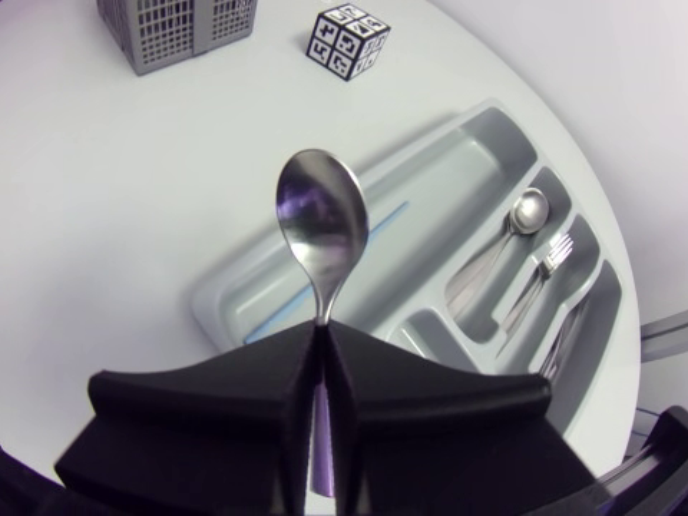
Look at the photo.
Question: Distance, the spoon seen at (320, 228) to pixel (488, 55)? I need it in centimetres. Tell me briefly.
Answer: The spoon seen at (320, 228) and pixel (488, 55) are 59 cm apart.

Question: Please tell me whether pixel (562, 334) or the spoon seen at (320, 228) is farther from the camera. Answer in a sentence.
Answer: Measured from the camera, the farther of pixel (562, 334) and the spoon seen at (320, 228) is pixel (562, 334).

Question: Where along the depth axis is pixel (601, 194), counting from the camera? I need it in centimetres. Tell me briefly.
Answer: The range from the camera to pixel (601, 194) is 45 cm.

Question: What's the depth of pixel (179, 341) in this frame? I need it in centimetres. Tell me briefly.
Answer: Measured from the camera, pixel (179, 341) is 19 cm away.

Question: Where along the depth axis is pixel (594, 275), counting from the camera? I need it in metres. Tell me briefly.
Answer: In camera coordinates, pixel (594, 275) has a depth of 0.27 m.

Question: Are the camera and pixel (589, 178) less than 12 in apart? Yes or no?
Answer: no

